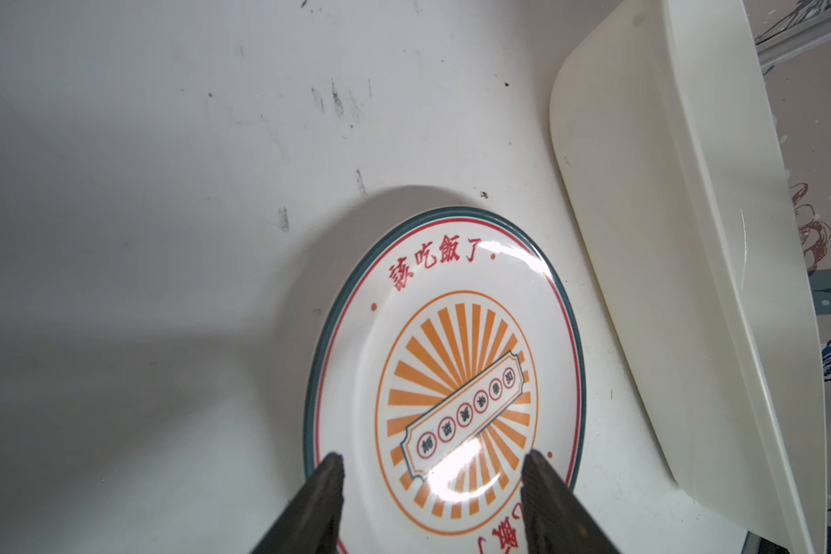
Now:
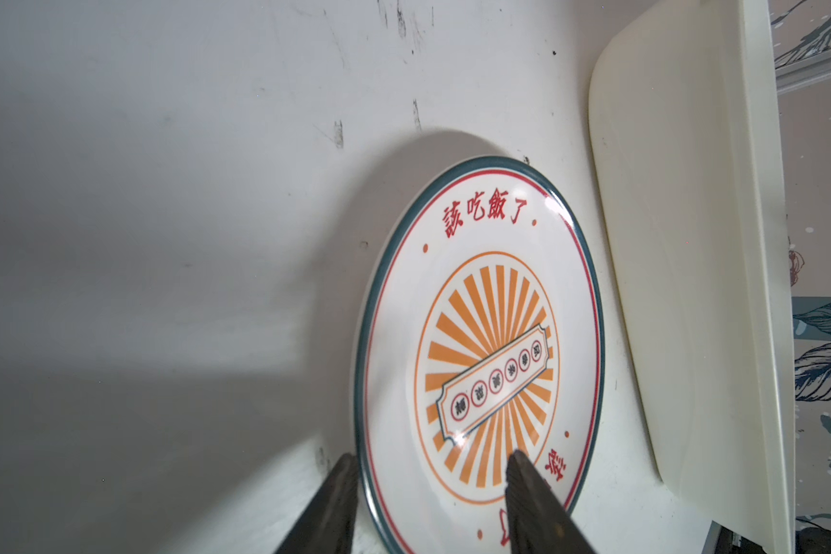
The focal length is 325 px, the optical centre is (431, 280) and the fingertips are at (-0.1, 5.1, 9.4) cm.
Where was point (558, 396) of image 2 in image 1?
[538, 418]
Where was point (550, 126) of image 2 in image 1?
[508, 156]
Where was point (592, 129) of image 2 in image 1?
[556, 148]
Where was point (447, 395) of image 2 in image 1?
[412, 436]
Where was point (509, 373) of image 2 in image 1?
[478, 404]
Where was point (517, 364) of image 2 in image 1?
[487, 394]
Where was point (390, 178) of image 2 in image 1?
[338, 246]
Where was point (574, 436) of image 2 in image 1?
[558, 456]
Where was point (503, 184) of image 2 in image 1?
[453, 230]
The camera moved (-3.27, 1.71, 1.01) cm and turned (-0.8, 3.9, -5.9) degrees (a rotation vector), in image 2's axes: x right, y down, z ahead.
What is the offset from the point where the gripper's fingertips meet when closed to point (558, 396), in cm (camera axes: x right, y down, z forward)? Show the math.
Same point in image 1: (538, 418)
Lens distortion: small
Without the rotation = (538, 418) rotated by (0.8, -3.9, 5.9) degrees = (499, 419)
Shift in x = 499 - 558 = -59 px
Pixels from centre = 499 - 431 = 68 px
Depth = (focal length × move right - pixels from centre × move ahead) / shift = (325 × (-3.27) - 68 × 1.01) / (-59) = (-1062.75 - 68.68) / (-59) = -1131.43 / (-59) = 19.2 cm
Right of the camera ≈ 7.5 cm
Down from the camera ≈ 6.4 cm
Offset = (right, down, depth) - fingertips = (7.5, 6.4, 19.2) - (-0.1, 5.1, 9.4) = (7.6, 1.3, 9.8) cm
Between the fingers? no
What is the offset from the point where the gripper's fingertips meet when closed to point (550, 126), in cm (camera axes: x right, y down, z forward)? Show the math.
Same point in image 1: (508, 156)
Lens distortion: small
Without the rotation = (508, 156) rotated by (0.8, -3.9, 5.9) degrees = (498, 160)
Shift in x = 498 - 550 = -52 px
Pixels from centre = 498 - 431 = 67 px
Depth = (focal length × move right - pixels from centre × move ahead) / shift = (325 × (-3.27) - 67 × 1.01) / (-52) = (-1062.75 - 67.67) / (-52) = -1130.42 / (-52) = 21.7 cm
Right of the camera ≈ 7.9 cm
Down from the camera ≈ -9.6 cm
Offset = (right, down, depth) - fingertips = (7.9, -9.6, 21.7) - (-0.1, 5.1, 9.4) = (8.0, -14.7, 12.3) cm
Between the fingers? no
